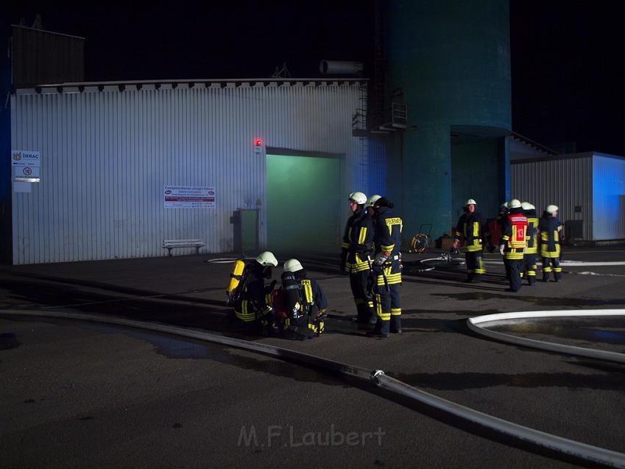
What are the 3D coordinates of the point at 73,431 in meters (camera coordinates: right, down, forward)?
(-1.81, 1.50, 3.89)

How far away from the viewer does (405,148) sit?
26.3 metres

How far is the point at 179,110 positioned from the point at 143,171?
3136 mm

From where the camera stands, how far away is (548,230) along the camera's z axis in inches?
463

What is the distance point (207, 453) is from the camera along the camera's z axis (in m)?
3.50

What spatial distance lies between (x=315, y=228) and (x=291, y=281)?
74.7 ft

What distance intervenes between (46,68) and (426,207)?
17822 mm

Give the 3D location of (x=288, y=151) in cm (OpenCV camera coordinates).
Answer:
(-119, -406, 2501)

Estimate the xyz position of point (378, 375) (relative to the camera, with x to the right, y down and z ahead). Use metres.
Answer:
(0.60, 1.30, 4.70)

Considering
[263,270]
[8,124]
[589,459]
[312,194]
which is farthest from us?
[312,194]

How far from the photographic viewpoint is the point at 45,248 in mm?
18727

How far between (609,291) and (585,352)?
20.0ft

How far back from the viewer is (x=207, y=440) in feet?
12.1

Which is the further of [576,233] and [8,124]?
[576,233]

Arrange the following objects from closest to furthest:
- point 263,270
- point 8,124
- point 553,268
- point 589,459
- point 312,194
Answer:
point 589,459, point 263,270, point 553,268, point 8,124, point 312,194

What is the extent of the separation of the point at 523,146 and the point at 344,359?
3283 centimetres

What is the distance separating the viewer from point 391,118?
2575cm

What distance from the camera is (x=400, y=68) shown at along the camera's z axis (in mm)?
25910

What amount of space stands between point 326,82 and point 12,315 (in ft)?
66.3

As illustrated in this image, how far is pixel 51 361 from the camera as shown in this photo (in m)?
5.87

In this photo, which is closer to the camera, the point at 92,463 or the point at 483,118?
the point at 92,463

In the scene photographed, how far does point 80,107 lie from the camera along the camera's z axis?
63.9ft
